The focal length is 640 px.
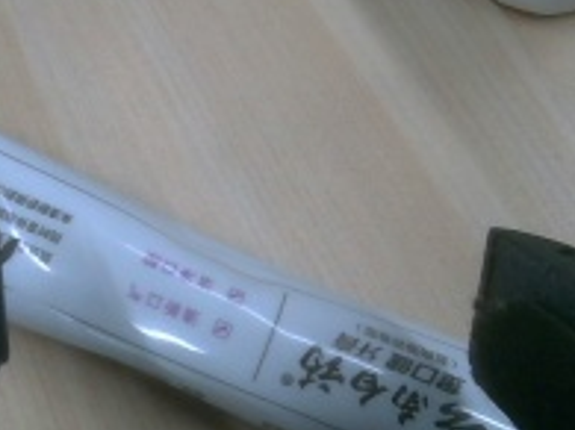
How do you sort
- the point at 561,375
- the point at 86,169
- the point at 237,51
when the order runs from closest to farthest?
1. the point at 561,375
2. the point at 86,169
3. the point at 237,51

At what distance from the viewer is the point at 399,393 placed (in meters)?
0.115

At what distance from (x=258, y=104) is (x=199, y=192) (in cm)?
3.1

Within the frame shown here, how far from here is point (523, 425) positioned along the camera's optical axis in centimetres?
8.8

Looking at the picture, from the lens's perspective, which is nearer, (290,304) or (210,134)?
(290,304)

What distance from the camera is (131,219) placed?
0.406 ft

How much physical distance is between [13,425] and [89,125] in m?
0.074

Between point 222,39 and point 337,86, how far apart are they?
34 mm

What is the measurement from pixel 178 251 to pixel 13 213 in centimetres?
3.3

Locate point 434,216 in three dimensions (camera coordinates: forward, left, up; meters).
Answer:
(0.168, -0.036, 0.000)

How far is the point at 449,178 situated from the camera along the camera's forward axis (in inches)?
6.83

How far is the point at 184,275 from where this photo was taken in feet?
0.385

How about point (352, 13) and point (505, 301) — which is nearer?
point (505, 301)

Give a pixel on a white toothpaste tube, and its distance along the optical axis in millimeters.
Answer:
[145, 307], 114 millimeters

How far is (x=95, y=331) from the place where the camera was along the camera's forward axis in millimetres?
115

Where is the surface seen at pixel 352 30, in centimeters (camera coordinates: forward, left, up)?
(18.8, -1.7, 5.2)

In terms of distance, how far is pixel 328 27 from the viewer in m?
0.186

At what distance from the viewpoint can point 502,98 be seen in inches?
7.42
